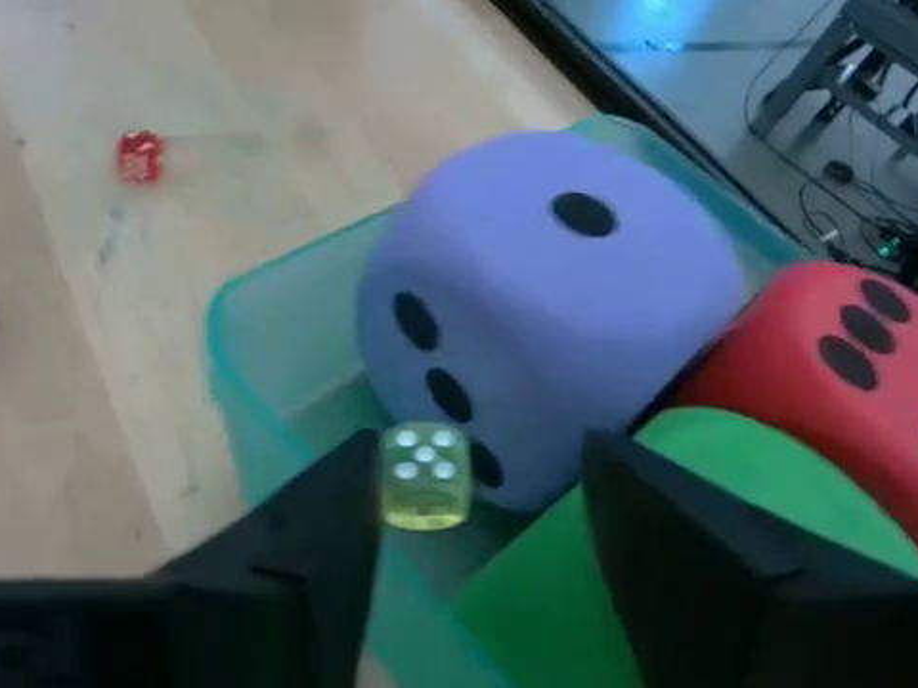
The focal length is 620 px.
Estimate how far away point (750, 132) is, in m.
2.21
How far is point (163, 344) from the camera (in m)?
0.20
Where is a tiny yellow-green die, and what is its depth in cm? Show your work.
Location: (423, 474)
Endpoints: (425, 421), (425, 530)
Size in pixels = 530 - 421 = 109 px
Real size ≈ 1.8 cm
Depth = focal length × real size / size in pixels = 620 × 1.8 / 109 = 10.2 cm
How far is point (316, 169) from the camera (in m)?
0.27
